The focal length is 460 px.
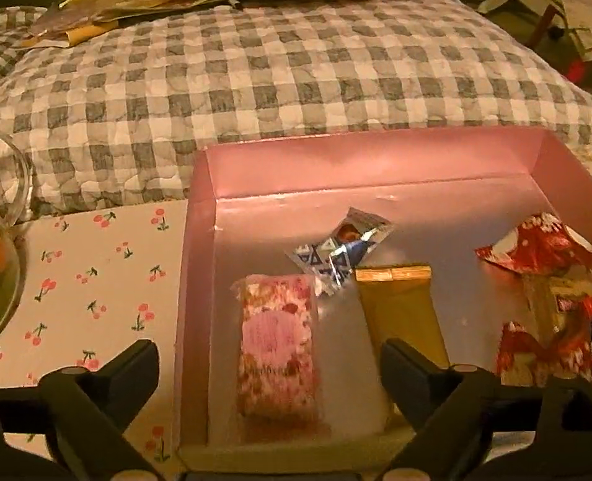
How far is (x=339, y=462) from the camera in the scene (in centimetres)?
15.4

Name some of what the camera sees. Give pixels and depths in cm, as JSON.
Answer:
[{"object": "gold bar", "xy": [403, 314], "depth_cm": 23.2}, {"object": "pink box", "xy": [366, 172], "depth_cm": 31.6}, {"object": "blue-silver candy", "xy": [338, 249], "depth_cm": 25.8}, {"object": "red packet", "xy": [546, 357], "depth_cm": 17.9}, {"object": "red round snack", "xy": [537, 246], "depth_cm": 23.5}, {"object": "checked cushion", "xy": [273, 85], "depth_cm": 31.9}]

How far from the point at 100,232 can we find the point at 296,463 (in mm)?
221

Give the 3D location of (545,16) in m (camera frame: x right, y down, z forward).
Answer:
(0.822, -0.720, 1.209)

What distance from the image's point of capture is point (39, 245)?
29.7 centimetres

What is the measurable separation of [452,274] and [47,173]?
28.4cm

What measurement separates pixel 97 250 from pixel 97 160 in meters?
0.065

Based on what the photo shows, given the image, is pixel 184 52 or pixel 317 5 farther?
pixel 317 5

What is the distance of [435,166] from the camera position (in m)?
0.318

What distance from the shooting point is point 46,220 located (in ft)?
1.019

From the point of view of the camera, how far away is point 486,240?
28.3cm

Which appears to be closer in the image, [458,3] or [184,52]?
[184,52]

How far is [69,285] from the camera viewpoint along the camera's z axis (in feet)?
0.891

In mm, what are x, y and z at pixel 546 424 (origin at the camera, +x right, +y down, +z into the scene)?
(47, 34, 72)

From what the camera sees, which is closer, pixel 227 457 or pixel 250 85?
pixel 227 457

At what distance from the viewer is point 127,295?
266 mm

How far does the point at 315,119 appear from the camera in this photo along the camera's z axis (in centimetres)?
31.8

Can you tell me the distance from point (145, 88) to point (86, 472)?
0.992ft
